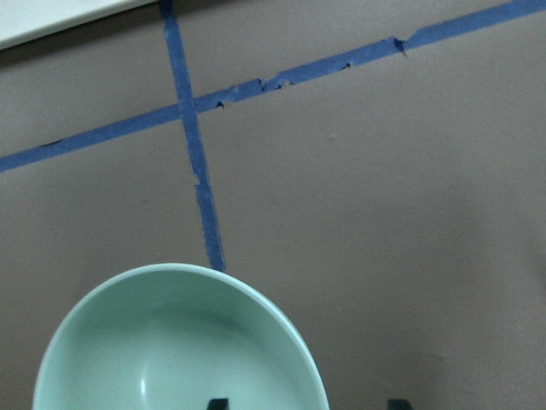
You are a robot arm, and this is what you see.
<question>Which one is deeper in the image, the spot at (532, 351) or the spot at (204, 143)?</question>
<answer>the spot at (204, 143)</answer>
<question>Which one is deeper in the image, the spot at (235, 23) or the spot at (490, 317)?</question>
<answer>the spot at (235, 23)</answer>
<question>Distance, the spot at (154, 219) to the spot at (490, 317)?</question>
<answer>18.9 cm</answer>
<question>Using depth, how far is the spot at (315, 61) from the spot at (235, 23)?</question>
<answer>5.6 cm</answer>
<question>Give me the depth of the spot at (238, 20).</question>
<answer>23.9 cm</answer>
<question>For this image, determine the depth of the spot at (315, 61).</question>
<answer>22.6 cm</answer>
